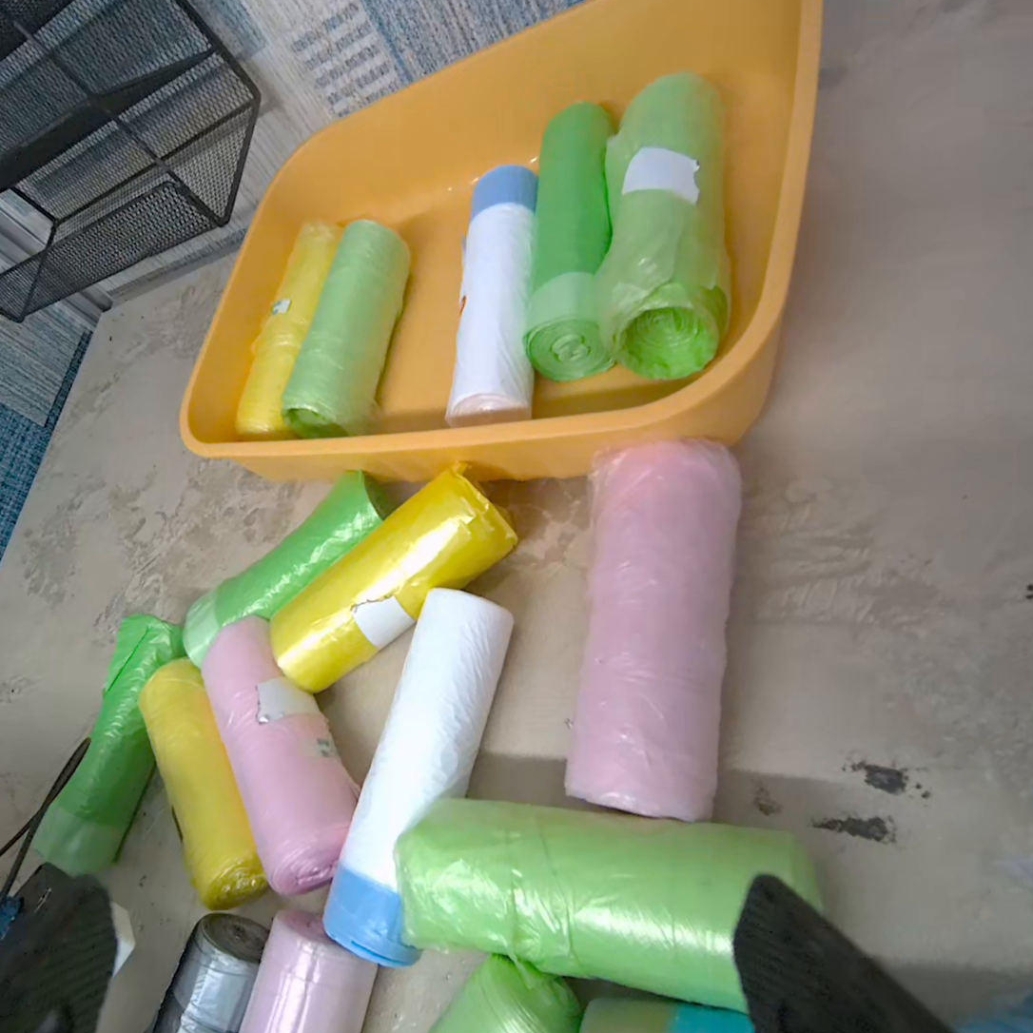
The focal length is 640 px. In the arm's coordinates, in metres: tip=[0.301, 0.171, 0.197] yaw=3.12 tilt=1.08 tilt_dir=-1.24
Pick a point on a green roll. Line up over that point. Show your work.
Green roll: at (590, 895)
Where the gripper would land: (668, 940)
Error right in the picture ≈ -0.022 m
Error up in the picture ≈ 0.013 m
Picture right, in the arm's axes = (cos(yaw), sin(yaw)) = (cos(3.12), sin(3.12)) = (-1.000, 0.022)
Picture up, in the arm's axes = (-sin(yaw), cos(yaw)) = (-0.022, -1.000)
Move = error right · picture right + error up · picture up = -0.022 · (-1.000, 0.022) + 0.013 · (-0.022, -1.000) = (0.022, -0.013) m
New position = tip + move = (0.301, 0.171) + (0.022, -0.013) = (0.323, 0.158) m
Distance to move = √(0.022² + (-0.013)²) = 0.026 m
Already lined up (within 0.02 m)? 0.026 ≥ 0.02, so no
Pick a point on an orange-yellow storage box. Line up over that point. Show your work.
Orange-yellow storage box: at (508, 455)
Where the gripper would land: (668, 940)
Error right in the picture ≈ -0.034 m
Error up in the picture ≈ 0.177 m
Picture right, in the arm's axes = (cos(yaw), sin(yaw)) = (cos(3.12), sin(3.12)) = (-1.000, 0.022)
Picture up, in the arm's axes = (-sin(yaw), cos(yaw)) = (-0.022, -1.000)
Move = error right · picture right + error up · picture up = -0.034 · (-1.000, 0.022) + 0.177 · (-0.022, -1.000) = (0.030, -0.178) m
New position = tip + move = (0.301, 0.171) + (0.030, -0.178) = (0.331, -0.007) m
Distance to move = √(0.030² + (-0.178)²) = 0.181 m
Already lined up (within 0.02 m)? 0.181 ≥ 0.02, so no
